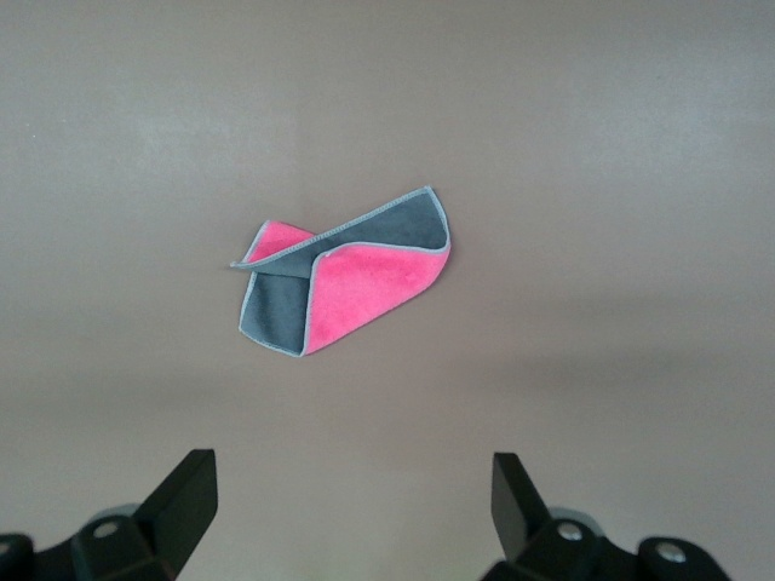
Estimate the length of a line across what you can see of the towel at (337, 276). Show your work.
Physical span ≈ 23.9 cm
Edge pixels: (245, 297), (448, 253)
Span in pixels = √((448 − 245)² + (297 − 253)²) = 208 px
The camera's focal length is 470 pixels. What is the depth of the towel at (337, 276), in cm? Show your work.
Depth = focal length × physical span ÷ span in pixels = 470 × 23.9 ÷ 208 = 54.0 cm
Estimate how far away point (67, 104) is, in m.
0.509
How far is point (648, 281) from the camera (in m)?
0.534
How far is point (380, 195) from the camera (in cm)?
52.3
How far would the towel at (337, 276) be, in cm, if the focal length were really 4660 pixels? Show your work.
Depth = focal length × physical span ÷ span in pixels = 4660 × 23.9 ÷ 208 = 535.5 cm
